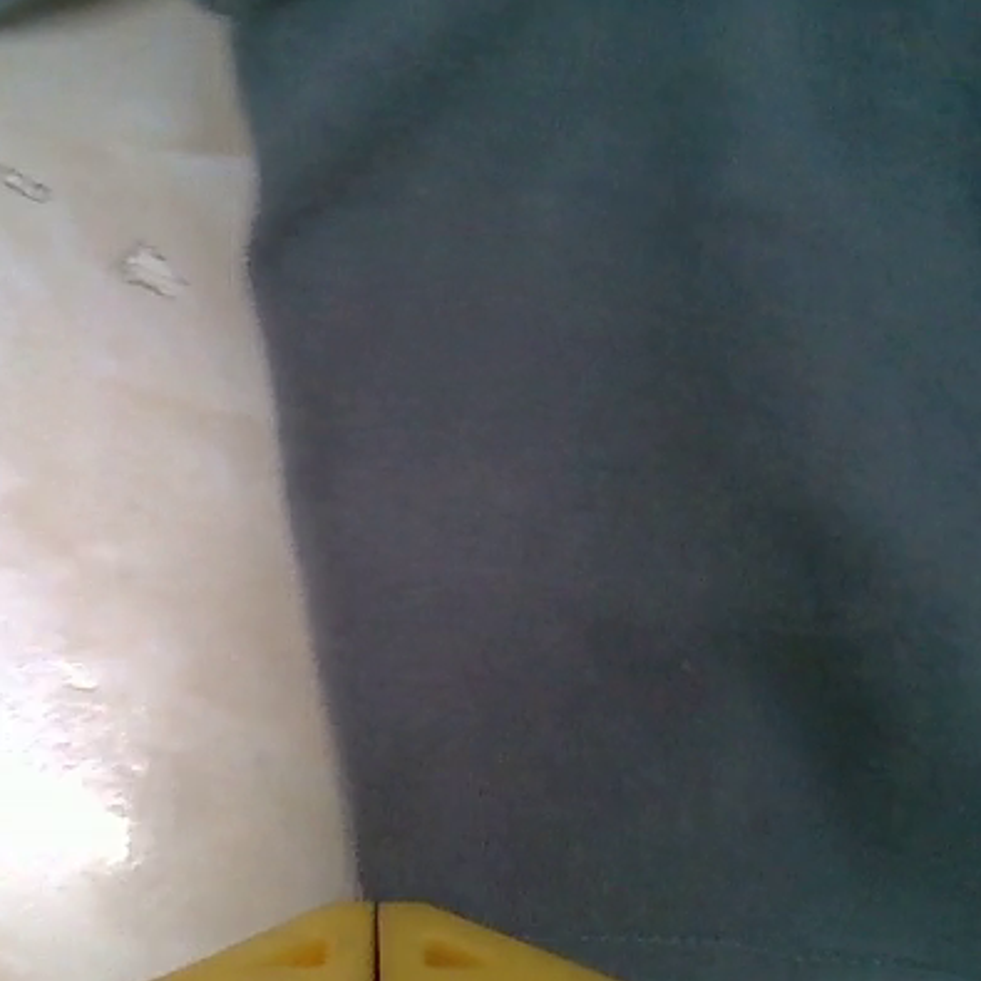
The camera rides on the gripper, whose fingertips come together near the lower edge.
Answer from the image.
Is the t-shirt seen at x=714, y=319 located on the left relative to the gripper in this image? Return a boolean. False
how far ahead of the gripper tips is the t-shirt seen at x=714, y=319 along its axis Looks like 3.5cm.
